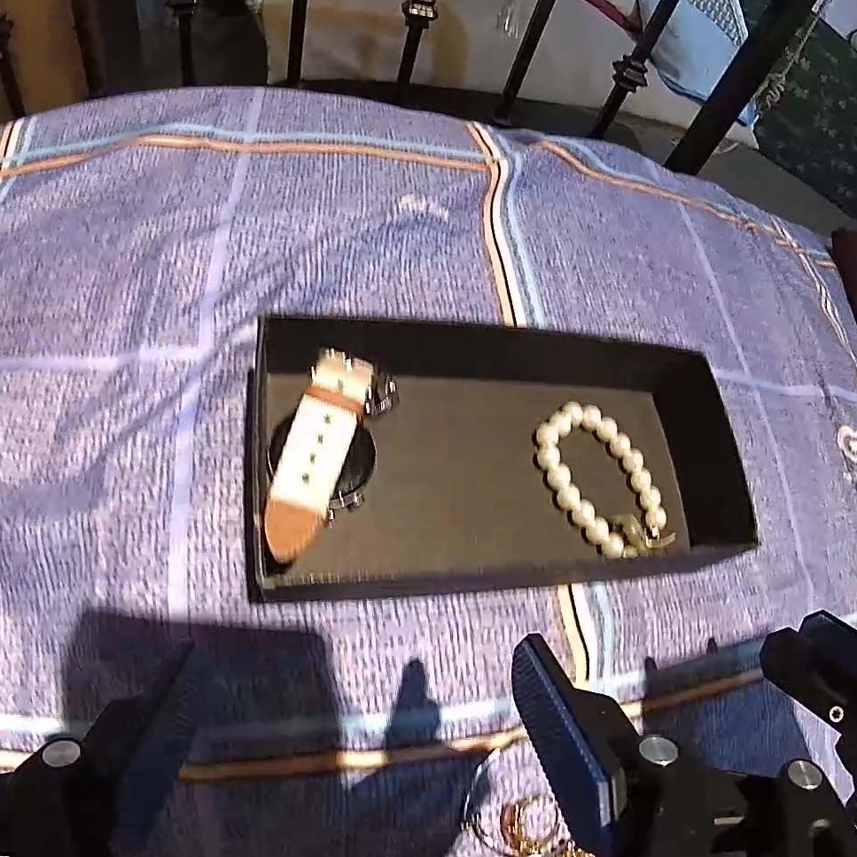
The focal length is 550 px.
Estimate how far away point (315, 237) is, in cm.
24.0
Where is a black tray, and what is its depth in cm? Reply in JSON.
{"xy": [459, 510], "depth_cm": 21.1}
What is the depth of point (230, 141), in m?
0.261
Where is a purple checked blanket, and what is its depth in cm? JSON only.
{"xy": [26, 454], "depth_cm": 18.7}
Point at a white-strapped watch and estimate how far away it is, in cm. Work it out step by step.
Location: (346, 390)
Opposite edges: (266, 543), (365, 361)
Size in the image = sqrt((365 - 266)**2 + (543 - 361)**2) = 207 px
Actual size ~ 6.2 cm
Distance from the camera = focal length * actual size / size in the image = 550 * 6.2 / 207 = 16.5 cm
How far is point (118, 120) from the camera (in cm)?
25.3
